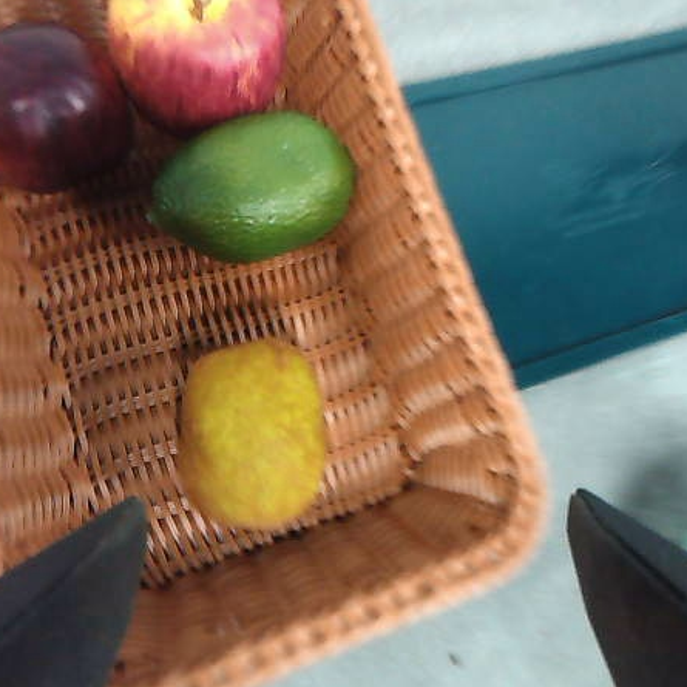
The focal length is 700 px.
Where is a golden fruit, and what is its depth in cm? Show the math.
Position in the image: (253, 436)
Edges: (253, 341), (253, 530)
Apparent size = 530 − 341 = 189 px
Physical size ≈ 6.8 cm
Distance = focal length × physical size ÷ apparent size = 700 × 6.8 ÷ 189 = 25.2 cm
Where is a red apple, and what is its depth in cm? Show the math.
Position in the image: (196, 37)
Edges: (110, 50), (284, 50)
Apparent size = 284 − 110 = 174 px
Physical size ≈ 6.6 cm
Distance = focal length × physical size ÷ apparent size = 700 × 6.6 ÷ 174 = 26.6 cm
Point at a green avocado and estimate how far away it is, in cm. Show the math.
Position in the image: (257, 186)
Edges: (153, 221), (349, 156)
Apparent size = √((349 − 153)² + (221 − 156)²) = 206 px
Physical size ≈ 8.2 cm
Distance = focal length × physical size ÷ apparent size = 700 × 8.2 ÷ 206 = 27.9 cm
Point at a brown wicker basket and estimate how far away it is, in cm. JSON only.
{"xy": [450, 360], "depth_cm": 27.7}
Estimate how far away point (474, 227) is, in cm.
34.8
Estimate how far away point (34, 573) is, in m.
0.094
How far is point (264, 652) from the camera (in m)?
0.226
